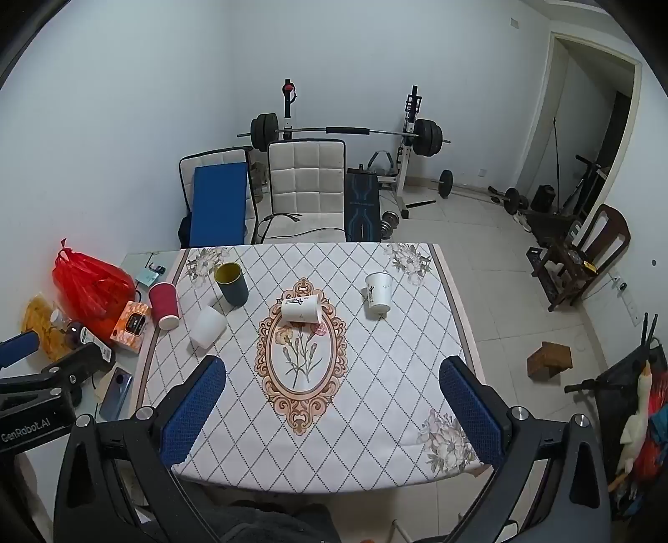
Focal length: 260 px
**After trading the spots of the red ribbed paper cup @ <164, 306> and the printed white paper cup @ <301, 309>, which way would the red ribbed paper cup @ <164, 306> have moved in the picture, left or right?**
Right

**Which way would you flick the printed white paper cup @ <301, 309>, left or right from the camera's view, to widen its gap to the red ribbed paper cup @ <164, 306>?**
Right

